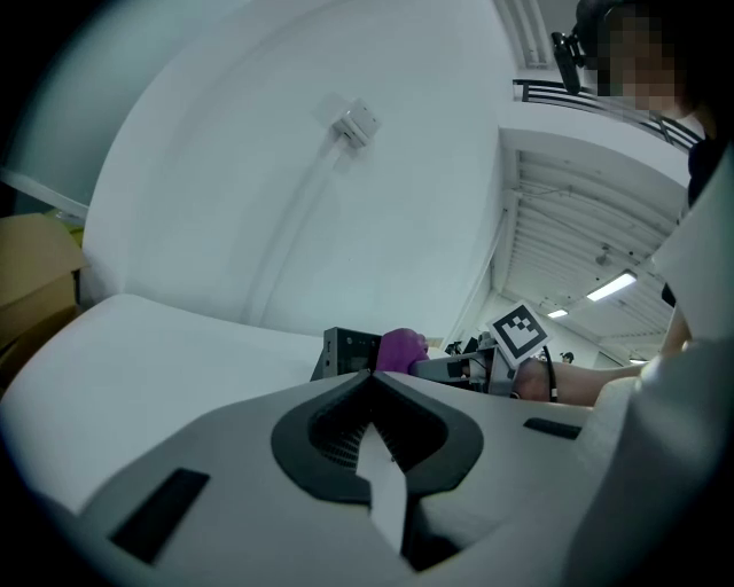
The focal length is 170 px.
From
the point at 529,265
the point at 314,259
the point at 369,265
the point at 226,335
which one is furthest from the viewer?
the point at 529,265

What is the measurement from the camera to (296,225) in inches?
13.30

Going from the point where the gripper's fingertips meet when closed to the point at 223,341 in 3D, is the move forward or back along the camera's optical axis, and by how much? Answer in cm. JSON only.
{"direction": "forward", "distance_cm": 11.4}

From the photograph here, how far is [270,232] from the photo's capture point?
30.7 centimetres

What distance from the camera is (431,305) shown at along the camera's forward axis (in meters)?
1.07

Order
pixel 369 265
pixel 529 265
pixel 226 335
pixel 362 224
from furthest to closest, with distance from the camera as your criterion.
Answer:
pixel 529 265
pixel 369 265
pixel 362 224
pixel 226 335

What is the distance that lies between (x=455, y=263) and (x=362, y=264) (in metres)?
0.85

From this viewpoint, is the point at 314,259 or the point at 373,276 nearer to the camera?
the point at 314,259

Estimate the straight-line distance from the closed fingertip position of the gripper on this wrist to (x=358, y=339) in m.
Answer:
0.14

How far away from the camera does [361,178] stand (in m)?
0.39

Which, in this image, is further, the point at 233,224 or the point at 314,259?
the point at 314,259

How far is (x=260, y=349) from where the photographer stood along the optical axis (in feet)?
0.87

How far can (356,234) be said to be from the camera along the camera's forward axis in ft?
1.48

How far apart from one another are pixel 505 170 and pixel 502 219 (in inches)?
28.85

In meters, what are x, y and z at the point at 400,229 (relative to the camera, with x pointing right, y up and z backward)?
(0.109, 0.216, -0.567)

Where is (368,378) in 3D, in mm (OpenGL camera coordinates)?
(0, -53, -99)

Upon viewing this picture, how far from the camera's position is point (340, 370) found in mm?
200

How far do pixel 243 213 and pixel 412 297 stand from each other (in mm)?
739

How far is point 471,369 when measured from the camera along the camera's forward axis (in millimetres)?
196

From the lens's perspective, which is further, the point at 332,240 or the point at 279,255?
the point at 332,240

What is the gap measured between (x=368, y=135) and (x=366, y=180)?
110 millimetres

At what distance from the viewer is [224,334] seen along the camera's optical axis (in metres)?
0.24

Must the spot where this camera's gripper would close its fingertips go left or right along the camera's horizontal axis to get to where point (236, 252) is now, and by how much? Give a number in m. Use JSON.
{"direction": "left", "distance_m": 0.258}

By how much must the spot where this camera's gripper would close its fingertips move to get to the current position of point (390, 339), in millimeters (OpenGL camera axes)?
(26, -22, -160)

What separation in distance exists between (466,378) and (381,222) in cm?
44.9

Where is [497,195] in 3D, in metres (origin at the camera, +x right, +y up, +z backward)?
(1.231, 0.940, -1.310)

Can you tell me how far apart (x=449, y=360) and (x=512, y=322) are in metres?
0.10
